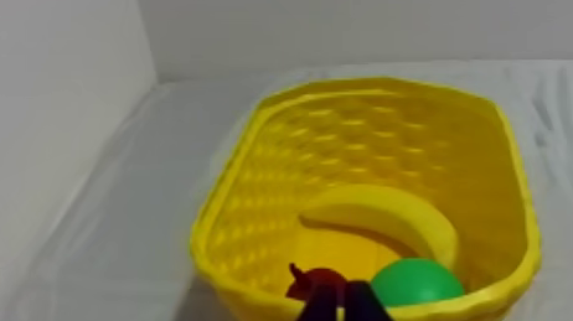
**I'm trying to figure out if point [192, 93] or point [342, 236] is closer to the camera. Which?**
point [342, 236]

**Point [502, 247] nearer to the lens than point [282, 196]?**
yes

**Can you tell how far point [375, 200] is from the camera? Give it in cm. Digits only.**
39.6

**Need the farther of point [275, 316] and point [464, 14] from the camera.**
point [464, 14]

